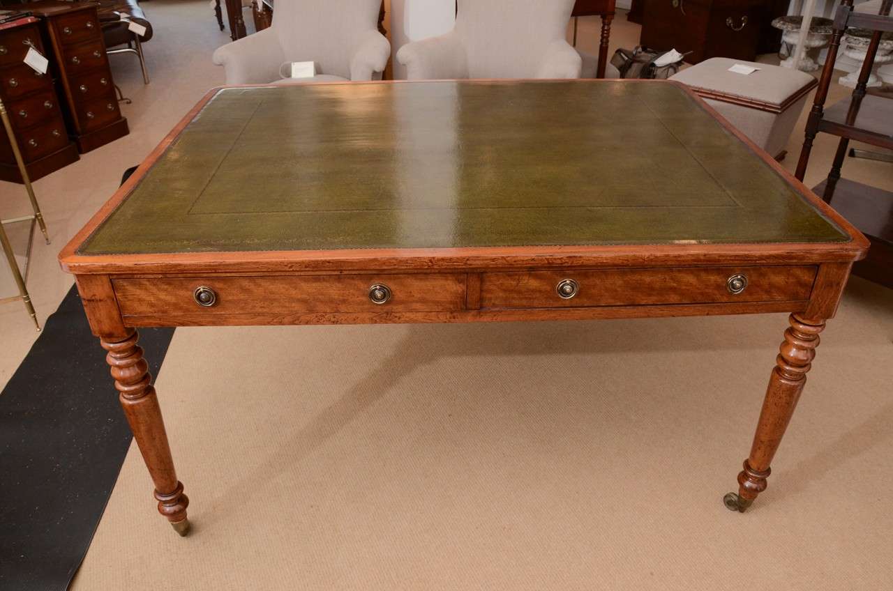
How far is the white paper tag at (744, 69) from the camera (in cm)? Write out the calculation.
Edge pixels: (731, 66), (755, 72)
True span ≈ 13.9 cm
Span in pixels = √((755 - 731)² + (72 - 66)²) = 25 px
Focal length ≈ 690 px
Depth = focal length · true span / span in pixels = 690 · 13.9 / 25 = 383.6 cm
